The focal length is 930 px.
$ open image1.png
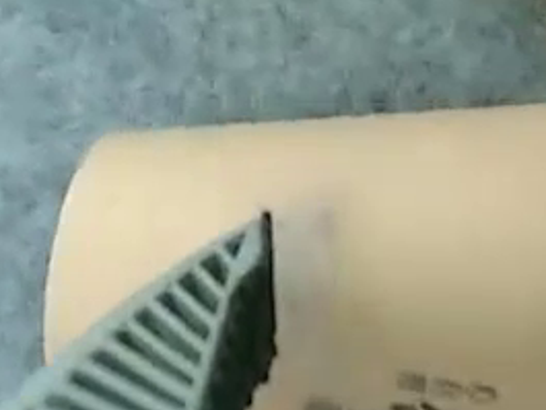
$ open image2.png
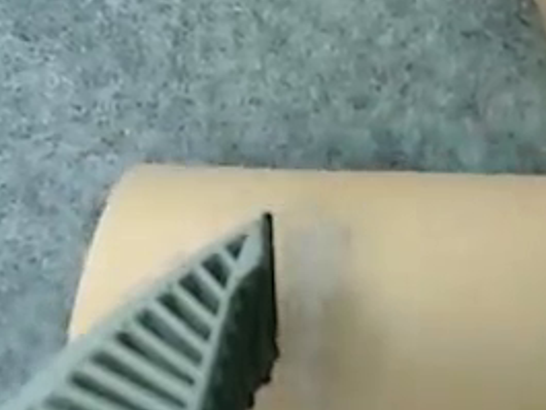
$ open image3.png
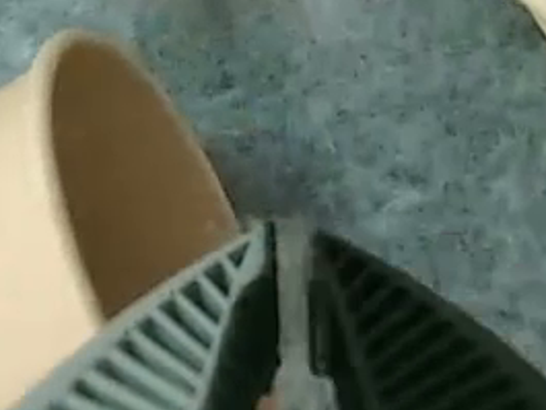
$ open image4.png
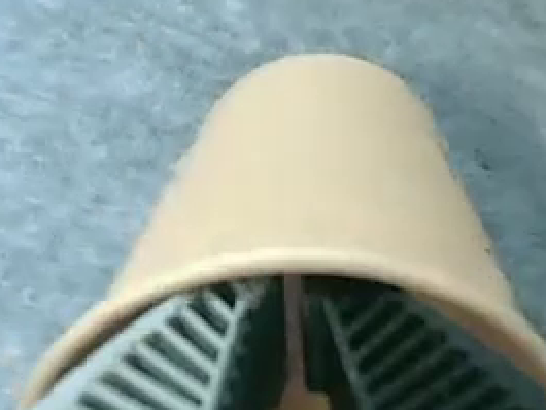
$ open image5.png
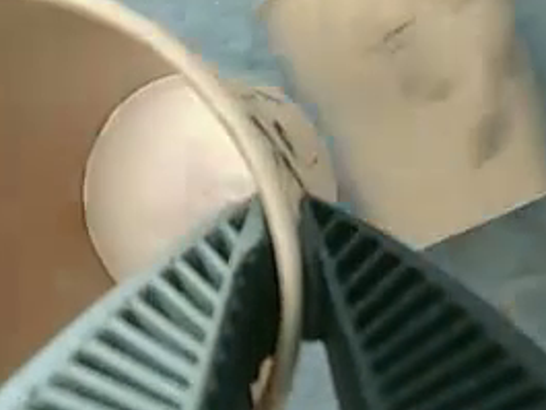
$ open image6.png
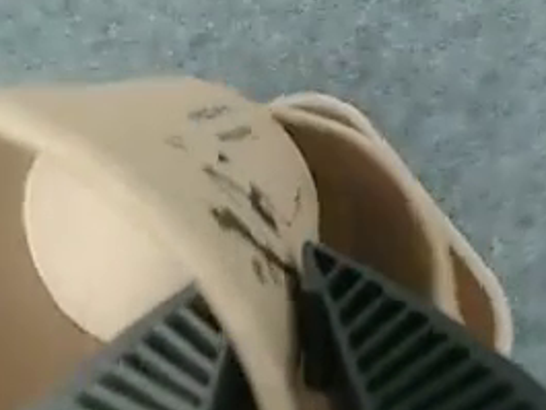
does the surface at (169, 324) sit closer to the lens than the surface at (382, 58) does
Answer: yes
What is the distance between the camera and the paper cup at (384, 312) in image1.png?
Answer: About 13.6 cm from the camera.
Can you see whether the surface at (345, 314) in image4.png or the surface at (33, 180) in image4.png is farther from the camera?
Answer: It would be the surface at (33, 180) in image4.png.
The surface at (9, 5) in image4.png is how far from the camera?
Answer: It's about 22.5 cm away.
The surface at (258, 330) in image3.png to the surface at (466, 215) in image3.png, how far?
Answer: Straight line: 7.4 cm.
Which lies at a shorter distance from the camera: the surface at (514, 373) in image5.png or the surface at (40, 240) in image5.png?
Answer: The surface at (514, 373) in image5.png is closer to the camera.
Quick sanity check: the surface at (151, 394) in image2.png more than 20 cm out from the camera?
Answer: no
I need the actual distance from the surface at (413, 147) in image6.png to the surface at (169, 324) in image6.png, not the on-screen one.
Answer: About 23.6 cm, straight-line.
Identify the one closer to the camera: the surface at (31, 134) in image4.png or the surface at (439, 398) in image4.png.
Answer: The nearer one is the surface at (439, 398) in image4.png.
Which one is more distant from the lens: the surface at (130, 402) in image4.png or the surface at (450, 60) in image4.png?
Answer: That would be the surface at (450, 60) in image4.png.
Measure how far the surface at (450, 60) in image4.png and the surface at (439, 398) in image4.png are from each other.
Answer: Just about 13.1 cm.
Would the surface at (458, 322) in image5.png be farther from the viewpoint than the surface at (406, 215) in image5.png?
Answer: no
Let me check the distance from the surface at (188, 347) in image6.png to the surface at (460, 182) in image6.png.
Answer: Close to 23.7 cm.
